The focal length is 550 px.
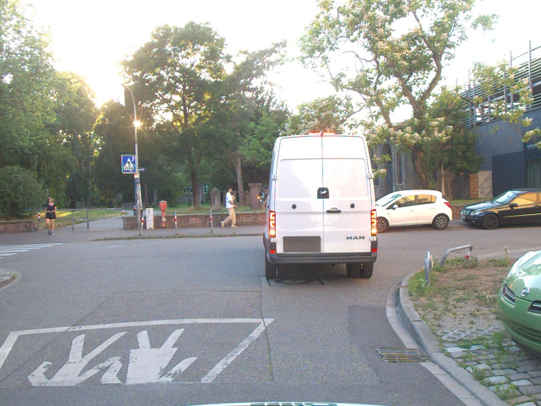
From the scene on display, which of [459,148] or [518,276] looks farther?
[459,148]

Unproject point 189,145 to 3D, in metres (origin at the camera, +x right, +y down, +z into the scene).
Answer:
(-5.97, -4.06, 40.21)

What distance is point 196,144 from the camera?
40106 mm

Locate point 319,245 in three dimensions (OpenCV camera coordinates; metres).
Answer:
(0.83, 0.69, 9.37)

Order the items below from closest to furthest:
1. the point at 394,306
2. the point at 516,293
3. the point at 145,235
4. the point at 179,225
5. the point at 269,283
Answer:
the point at 516,293 < the point at 394,306 < the point at 269,283 < the point at 145,235 < the point at 179,225

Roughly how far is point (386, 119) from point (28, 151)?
22.2 metres

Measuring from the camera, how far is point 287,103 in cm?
6806

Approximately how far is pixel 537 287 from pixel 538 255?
2.41 feet

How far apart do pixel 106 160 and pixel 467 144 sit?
44.4m

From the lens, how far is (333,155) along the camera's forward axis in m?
9.42

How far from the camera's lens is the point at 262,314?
24.5 feet

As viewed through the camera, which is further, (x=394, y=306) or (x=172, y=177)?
(x=172, y=177)

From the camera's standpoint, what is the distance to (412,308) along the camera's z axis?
23.7 feet

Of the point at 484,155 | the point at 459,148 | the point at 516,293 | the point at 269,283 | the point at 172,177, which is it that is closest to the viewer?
the point at 516,293

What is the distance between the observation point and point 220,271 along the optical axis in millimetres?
11275

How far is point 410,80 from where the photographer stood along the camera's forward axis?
89.9 feet

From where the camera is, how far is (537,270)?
16.6ft

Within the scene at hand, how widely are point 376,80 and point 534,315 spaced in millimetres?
20472

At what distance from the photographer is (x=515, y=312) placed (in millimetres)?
5027

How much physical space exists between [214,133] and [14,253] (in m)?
23.1

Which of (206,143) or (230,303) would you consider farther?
(206,143)

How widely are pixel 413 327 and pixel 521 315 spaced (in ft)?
6.10

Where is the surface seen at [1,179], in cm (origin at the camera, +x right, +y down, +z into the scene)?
(-1324, -112, 2669)
